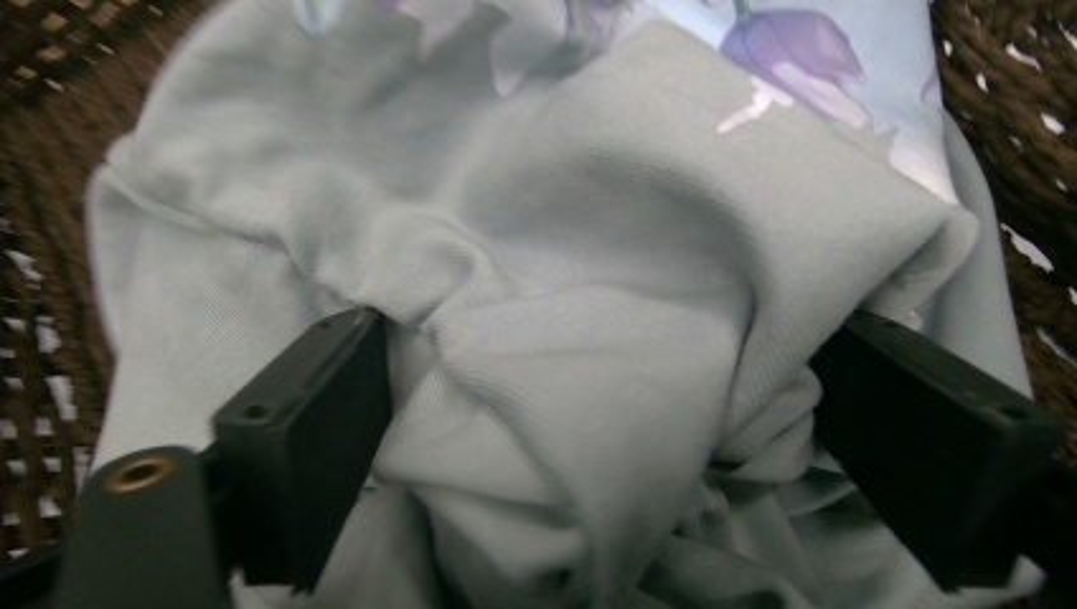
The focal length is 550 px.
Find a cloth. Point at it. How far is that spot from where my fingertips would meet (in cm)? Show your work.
Where the fingertips would meet: pixel (588, 336), depth: about 11.2 cm
Cloth: pixel (615, 249), depth: about 8.7 cm
Ahead = object depth - fingertip depth = 8.7 - 11.2 = -2.5 cm
Right of the fingertips: about 0.2 cm
Down from the fingertips: about -1.5 cm
Distance = sqrt(ahead^2 + right^2 + down^2) = sqrt((-2.5)^2 + 0.2^2 + (-1.5)^2) = 2.9 cm
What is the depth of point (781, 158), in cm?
7.8
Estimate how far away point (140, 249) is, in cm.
12.6
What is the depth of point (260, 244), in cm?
11.1
